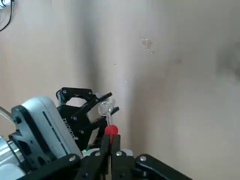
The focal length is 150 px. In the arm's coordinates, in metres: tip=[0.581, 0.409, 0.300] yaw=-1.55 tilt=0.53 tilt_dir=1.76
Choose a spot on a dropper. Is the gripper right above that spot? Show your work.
Dropper: pixel (111, 130)
Spot straight below the gripper: (170, 91)
Error right in the image ≈ -0.006 m
Error up in the image ≈ 0.009 m, ignoring height (the point only appears below the landing spot because of the viewpoint)
Image right, in the arm's axes = (cos(yaw), sin(yaw)) = (cos(-1.55), sin(-1.55)) = (0.021, -1.000)
Image up, in the arm's axes = (-sin(yaw), cos(yaw)) = (1.000, 0.021)
Move = error right * image right + error up * image up = -0.006 * (0.021, -1.000) + 0.009 * (1.000, 0.021) = (0.009, 0.006) m
Goal = tip + move = (0.581, 0.409) + (0.009, 0.006) = (0.590, 0.415) m
Distance to move = sqrt(0.009^2 + 0.006^2) = 0.011 m
Lined up (within 0.02 m)? 0.011 < 0.02, so yes
